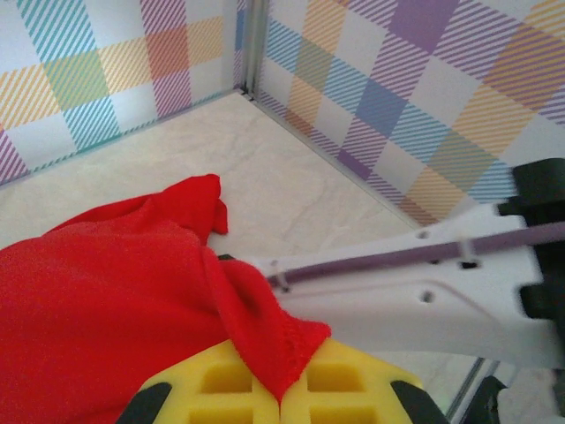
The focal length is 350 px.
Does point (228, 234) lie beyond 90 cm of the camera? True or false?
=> False
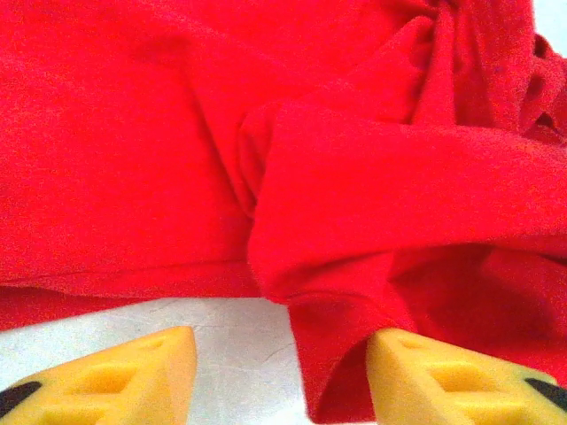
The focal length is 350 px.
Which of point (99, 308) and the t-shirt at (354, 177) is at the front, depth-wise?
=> The t-shirt at (354, 177)
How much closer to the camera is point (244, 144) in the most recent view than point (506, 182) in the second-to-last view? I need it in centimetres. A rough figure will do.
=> 41 cm
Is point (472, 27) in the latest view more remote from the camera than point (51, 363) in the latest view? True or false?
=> True
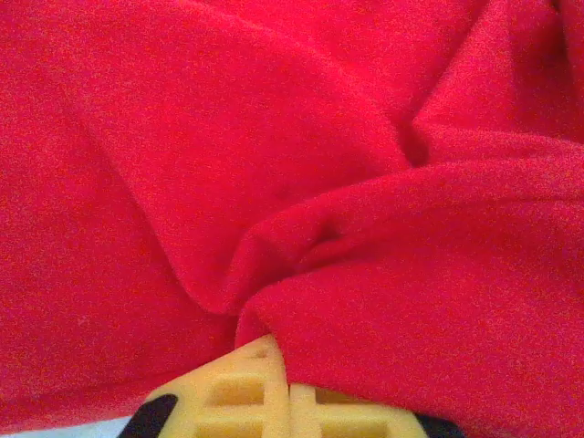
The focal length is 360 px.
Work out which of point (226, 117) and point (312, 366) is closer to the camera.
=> Point (312, 366)
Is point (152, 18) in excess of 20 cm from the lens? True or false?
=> False
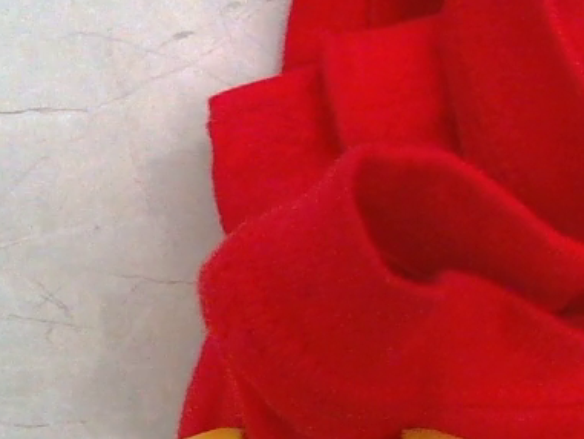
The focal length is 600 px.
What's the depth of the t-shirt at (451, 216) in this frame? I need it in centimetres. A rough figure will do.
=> 9 cm
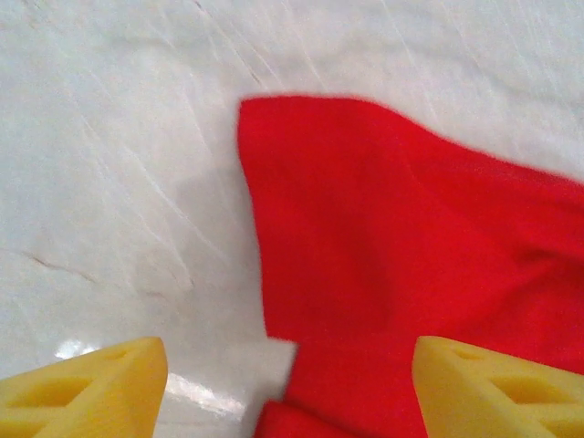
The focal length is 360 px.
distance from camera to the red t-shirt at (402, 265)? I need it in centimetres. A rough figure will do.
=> 13 cm
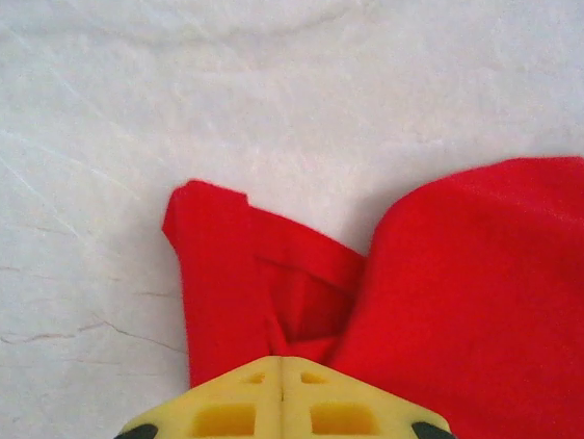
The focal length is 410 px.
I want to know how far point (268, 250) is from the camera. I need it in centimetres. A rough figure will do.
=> 18 cm
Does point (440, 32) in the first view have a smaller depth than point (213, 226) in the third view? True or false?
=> False
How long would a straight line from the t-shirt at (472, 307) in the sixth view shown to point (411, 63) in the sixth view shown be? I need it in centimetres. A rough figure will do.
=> 13 cm
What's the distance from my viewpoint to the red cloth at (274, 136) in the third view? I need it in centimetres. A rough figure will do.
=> 12 cm
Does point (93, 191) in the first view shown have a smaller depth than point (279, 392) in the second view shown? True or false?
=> False
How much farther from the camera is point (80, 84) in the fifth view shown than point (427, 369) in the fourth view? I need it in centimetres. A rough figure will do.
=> 4 cm
